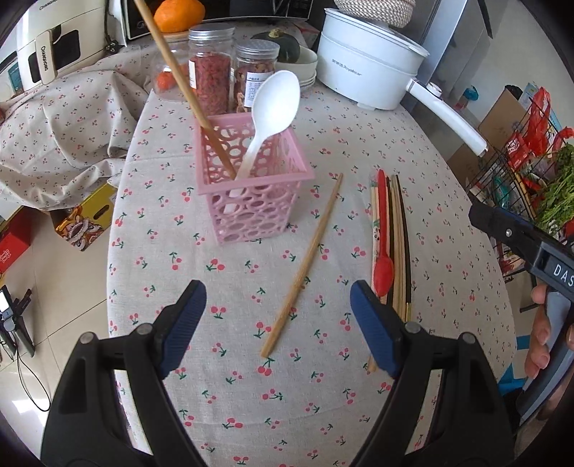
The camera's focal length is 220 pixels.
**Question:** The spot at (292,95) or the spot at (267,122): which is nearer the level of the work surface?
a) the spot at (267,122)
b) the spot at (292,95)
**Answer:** a

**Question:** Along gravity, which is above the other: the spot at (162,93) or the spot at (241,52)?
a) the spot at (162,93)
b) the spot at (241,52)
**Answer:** b

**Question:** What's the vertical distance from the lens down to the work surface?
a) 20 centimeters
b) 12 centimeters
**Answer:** a

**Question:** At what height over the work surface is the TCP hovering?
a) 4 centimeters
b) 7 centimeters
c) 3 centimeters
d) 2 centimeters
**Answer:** b

